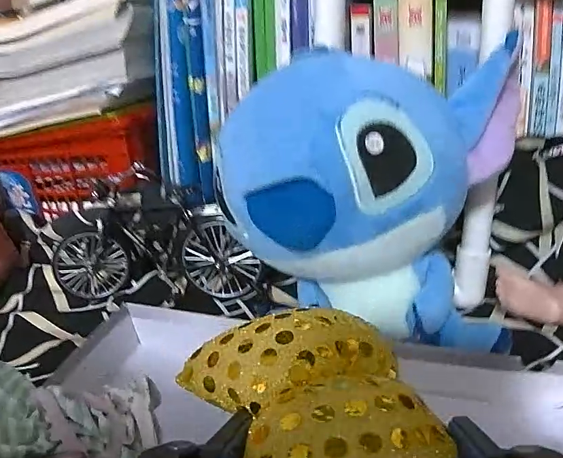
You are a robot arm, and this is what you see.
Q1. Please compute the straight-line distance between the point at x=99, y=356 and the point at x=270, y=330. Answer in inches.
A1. Around 7.2 inches.

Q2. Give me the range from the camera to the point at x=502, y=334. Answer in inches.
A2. I'd say 10.0 inches.

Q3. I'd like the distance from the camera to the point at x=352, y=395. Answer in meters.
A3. Estimated at 0.124 meters.

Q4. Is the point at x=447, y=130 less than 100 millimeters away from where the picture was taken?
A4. nope

